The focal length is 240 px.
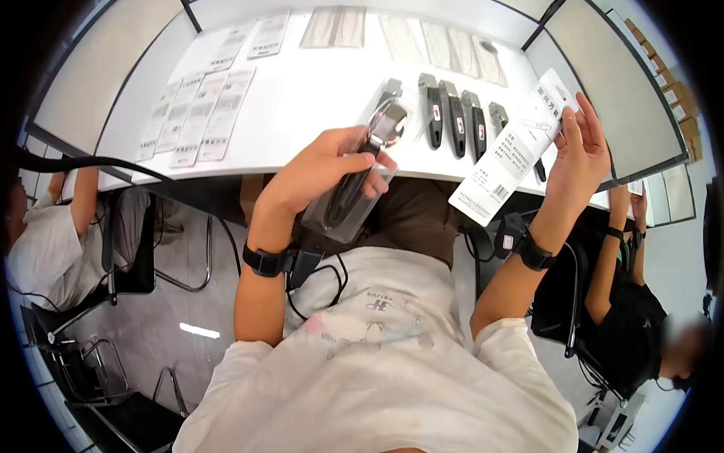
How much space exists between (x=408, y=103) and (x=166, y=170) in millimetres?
467

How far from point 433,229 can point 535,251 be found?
25.1 cm

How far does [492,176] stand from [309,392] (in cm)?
32.1

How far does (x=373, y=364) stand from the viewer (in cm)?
24.9

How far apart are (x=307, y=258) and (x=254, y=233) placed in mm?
74

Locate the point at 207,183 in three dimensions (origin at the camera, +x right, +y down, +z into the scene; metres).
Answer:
(-0.870, -0.249, 1.098)

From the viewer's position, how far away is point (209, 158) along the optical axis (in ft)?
1.09

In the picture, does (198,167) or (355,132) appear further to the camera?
(198,167)

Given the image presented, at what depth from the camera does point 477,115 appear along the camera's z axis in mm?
351

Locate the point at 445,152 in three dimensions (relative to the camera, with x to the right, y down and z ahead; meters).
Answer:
(0.139, -0.125, 0.362)

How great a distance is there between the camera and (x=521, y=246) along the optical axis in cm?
27.0

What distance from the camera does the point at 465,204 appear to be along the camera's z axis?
10.11 inches

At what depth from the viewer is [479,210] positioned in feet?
0.86

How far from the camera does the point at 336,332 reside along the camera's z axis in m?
0.35

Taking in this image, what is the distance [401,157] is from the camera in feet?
1.18

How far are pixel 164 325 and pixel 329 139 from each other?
4.829ft

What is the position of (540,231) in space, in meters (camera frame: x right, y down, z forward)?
(0.233, 0.004, 0.241)

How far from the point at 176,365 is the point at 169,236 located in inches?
28.95

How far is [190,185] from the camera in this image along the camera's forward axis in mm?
1080
